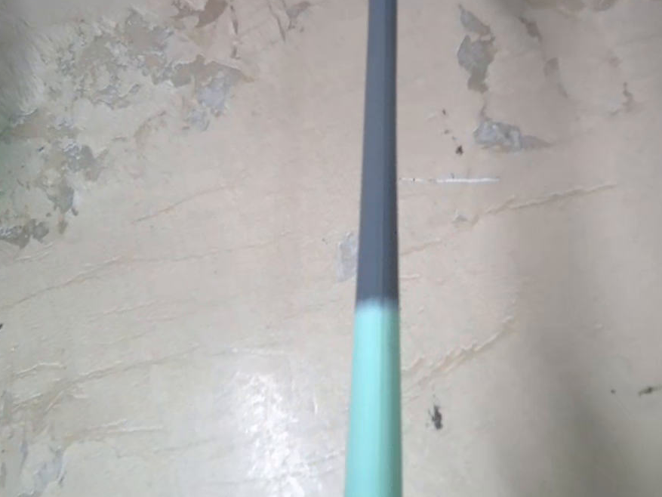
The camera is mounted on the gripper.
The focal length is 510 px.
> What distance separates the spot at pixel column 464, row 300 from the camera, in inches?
7.0 in.
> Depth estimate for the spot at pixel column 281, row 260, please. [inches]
8.2 in.
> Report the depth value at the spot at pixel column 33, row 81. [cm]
30.0 cm.
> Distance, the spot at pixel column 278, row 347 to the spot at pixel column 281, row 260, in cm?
3.3 cm.
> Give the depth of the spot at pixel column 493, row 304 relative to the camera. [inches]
6.8 in.
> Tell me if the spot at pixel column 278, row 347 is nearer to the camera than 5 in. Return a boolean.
False
